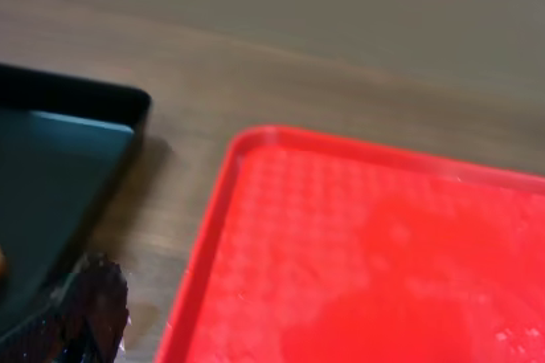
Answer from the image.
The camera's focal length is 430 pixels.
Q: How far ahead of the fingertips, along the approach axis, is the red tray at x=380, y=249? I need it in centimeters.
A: Roughly 18.2 cm
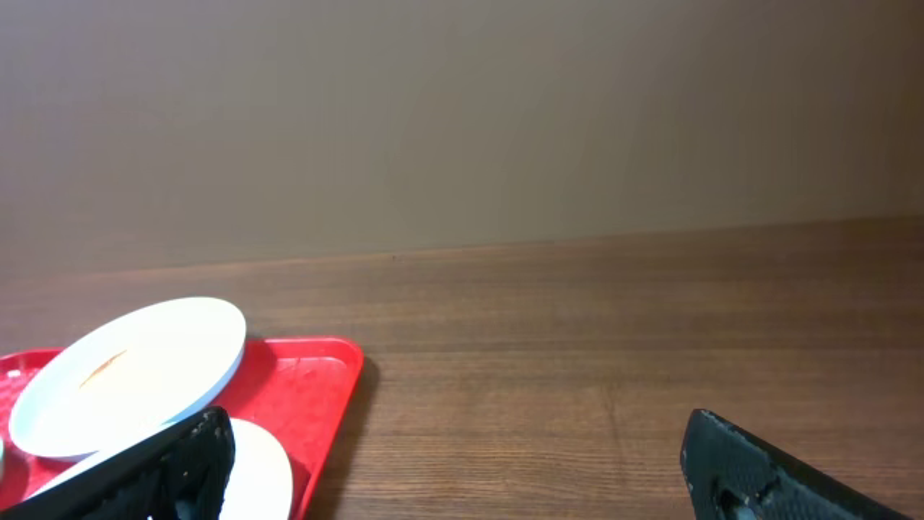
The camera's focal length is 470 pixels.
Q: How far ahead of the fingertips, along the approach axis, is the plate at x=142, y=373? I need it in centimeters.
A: Roughly 27.0 cm
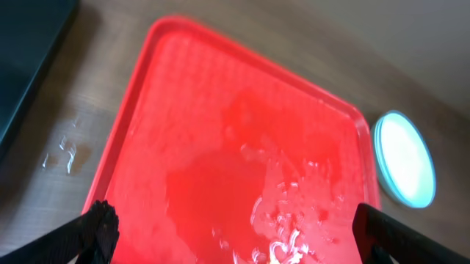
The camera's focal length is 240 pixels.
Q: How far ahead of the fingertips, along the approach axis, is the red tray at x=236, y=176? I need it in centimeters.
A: Roughly 16.2 cm
